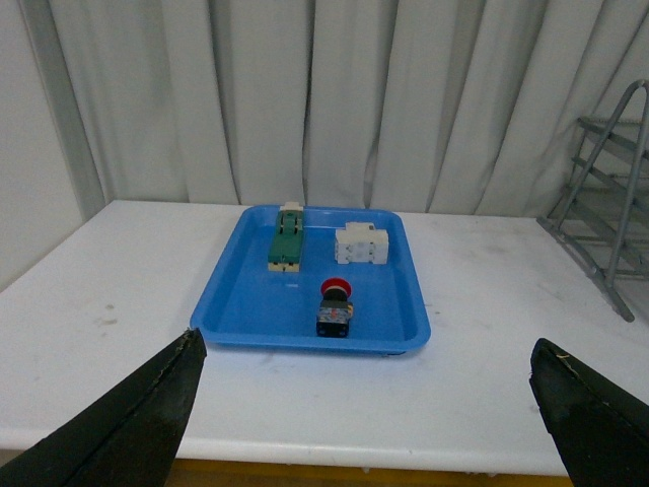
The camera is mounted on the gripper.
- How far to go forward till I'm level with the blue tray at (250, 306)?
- Approximately 33.1 centimeters.
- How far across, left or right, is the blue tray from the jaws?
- Left: 10.1 centimeters.
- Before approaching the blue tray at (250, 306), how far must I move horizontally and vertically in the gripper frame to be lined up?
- Left: 10.1 centimeters; down: 25.0 centimeters.
